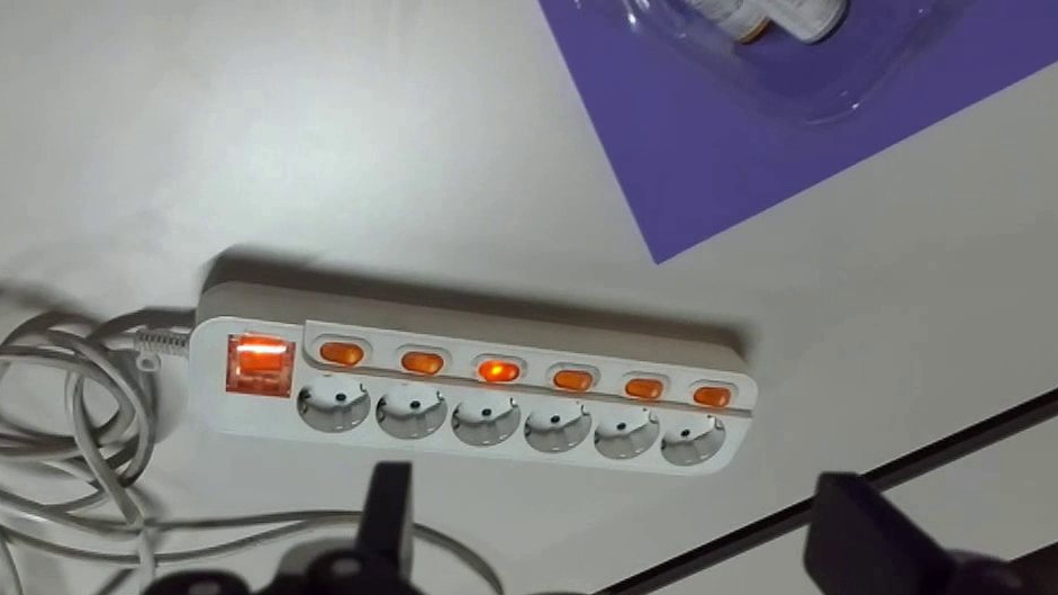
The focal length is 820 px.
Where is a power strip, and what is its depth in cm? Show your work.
Location: (322, 367)
Opposite edges: (189, 351), (749, 423)
Span in pixels = sqrt((749 - 189)**2 + (423 - 351)**2) = 565 px
Actual span ~ 31.2 cm
Distance = focal length * actual span / span in pixels = 820 * 31.2 / 565 = 45.3 cm
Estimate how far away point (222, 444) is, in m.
0.495
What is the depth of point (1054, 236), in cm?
47.6
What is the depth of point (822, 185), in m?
0.438
